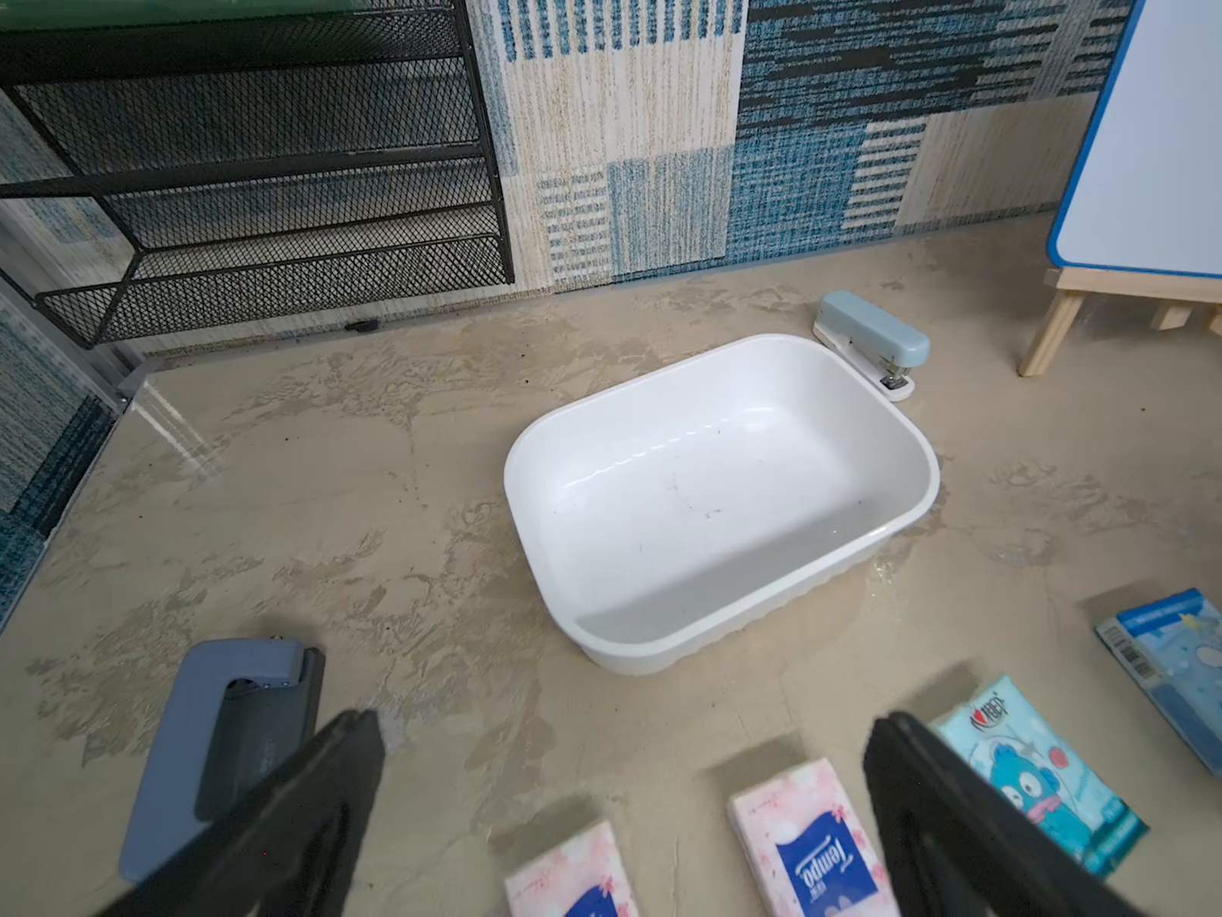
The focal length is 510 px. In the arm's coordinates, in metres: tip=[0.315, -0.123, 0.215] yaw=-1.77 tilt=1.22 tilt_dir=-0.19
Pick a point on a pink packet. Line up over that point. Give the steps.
Pink packet: at (800, 842)
Spot straight below the gripper: (642, 870)
Error right in the picture: about 0.068 m
Error up in the picture: about 0.006 m
Picture right, in the arm's axes = (cos(yaw), sin(yaw)) = (cos(-1.77), sin(-1.77)) = (-0.198, -0.980)
Picture up, in the arm's axes = (-sin(yaw), cos(yaw)) = (0.980, -0.198)
Move = error right * picture right + error up * picture up = 0.068 * (-0.198, -0.980) + 0.006 * (0.980, -0.198) = (-0.008, -0.068) m
New position = tip + move = (0.315, -0.123) + (-0.008, -0.068) = (0.307, -0.191) m
Length of the move = sqrt((-0.008)^2 + (-0.068)^2) = 0.068 m
Already lined up (within 0.02 m)? 0.068 >= 0.02, so no
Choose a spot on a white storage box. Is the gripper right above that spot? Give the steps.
White storage box: at (720, 501)
Spot straight below the gripper: (642, 870)
Error right in the picture: about 0.059 m
Error up in the picture: about 0.188 m
Picture right, in the arm's axes = (cos(yaw), sin(yaw)) = (cos(-1.77), sin(-1.77)) = (-0.198, -0.980)
Picture up, in the arm's axes = (-sin(yaw), cos(yaw)) = (0.980, -0.198)
Move = error right * picture right + error up * picture up = 0.059 * (-0.198, -0.980) + 0.188 * (0.980, -0.198) = (0.173, -0.095) m
New position = tip + move = (0.315, -0.123) + (0.173, -0.095) = (0.488, -0.218) m
Length of the move = sqrt(0.173^2 + (-0.095)^2) = 0.197 m
Lined up (within 0.02 m)? 0.197 >= 0.02, so no
